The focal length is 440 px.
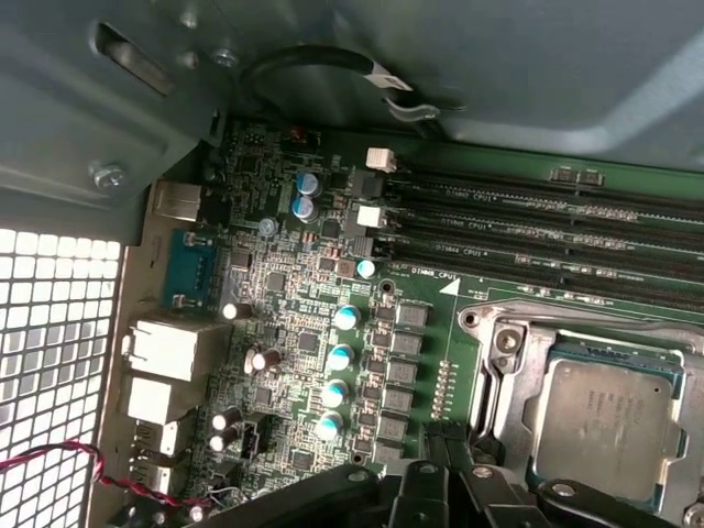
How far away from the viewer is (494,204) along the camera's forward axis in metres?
0.16

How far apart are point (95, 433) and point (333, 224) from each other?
108 millimetres

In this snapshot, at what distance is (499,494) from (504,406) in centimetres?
5.6

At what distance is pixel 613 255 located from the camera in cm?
15.0

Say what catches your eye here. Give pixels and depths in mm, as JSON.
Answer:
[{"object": "cpu cover", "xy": [507, 380], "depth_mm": 150}]

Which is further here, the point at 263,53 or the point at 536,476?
the point at 536,476

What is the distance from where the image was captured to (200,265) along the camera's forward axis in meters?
0.17

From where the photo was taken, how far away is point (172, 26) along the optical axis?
101 millimetres

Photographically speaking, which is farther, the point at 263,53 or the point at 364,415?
the point at 364,415

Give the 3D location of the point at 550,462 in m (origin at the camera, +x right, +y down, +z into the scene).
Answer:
(0.068, 0.065, 0.147)

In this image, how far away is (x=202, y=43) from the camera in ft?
0.36

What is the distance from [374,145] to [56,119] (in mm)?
106

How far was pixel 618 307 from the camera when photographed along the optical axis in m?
0.15

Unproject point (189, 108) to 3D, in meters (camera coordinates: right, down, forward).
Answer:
(-0.043, -0.044, 0.117)

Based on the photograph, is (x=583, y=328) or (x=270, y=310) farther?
(x=270, y=310)

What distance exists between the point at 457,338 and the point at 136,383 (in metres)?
0.11

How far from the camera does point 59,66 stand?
0.08 metres

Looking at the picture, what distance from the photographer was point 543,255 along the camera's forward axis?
0.15 metres
